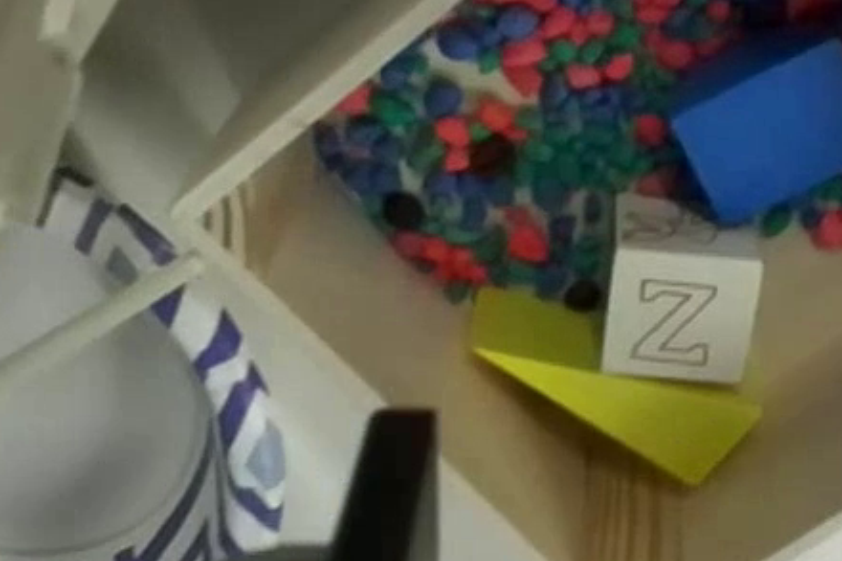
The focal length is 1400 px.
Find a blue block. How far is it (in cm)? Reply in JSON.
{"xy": [777, 129], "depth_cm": 27.6}
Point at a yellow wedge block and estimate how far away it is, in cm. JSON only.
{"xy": [632, 397], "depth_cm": 29.9}
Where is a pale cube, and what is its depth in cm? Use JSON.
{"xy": [678, 316], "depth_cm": 28.7}
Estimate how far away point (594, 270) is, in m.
0.313
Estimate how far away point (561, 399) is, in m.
0.304
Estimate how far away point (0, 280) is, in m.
0.318
